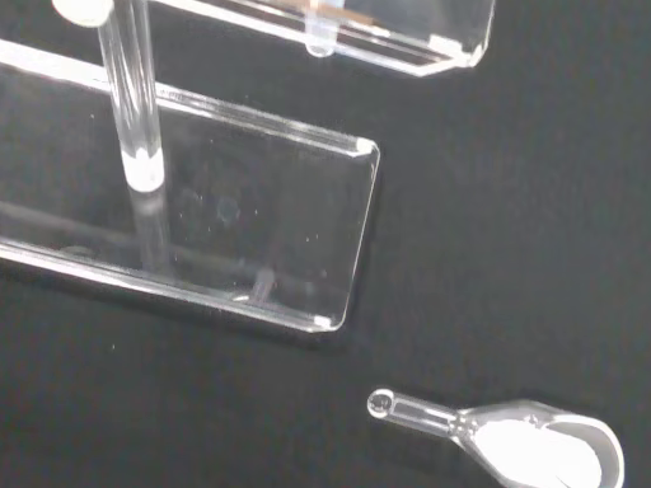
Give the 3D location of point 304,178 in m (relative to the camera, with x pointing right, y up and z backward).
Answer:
(-0.010, 0.031, -0.361)

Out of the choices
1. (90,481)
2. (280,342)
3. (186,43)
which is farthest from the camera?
(186,43)

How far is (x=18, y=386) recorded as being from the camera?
307 millimetres

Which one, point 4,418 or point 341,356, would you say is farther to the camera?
point 341,356

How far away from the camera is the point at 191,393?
316mm

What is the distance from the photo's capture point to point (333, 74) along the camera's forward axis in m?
0.387

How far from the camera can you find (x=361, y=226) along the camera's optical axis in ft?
1.170

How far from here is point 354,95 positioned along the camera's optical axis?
0.385m

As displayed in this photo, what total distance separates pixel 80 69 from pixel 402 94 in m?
0.154

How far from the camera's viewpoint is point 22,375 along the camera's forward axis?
1.012 feet

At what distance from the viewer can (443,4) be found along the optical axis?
0.575 feet

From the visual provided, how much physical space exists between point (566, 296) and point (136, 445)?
0.200m

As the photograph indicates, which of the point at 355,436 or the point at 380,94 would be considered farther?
the point at 380,94

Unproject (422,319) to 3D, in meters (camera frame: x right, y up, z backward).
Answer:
(0.043, -0.034, -0.344)

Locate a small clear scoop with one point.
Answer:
(518, 445)

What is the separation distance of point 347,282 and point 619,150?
0.165 meters

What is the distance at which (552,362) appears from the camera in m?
0.346

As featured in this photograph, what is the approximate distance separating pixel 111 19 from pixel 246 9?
7.6 centimetres
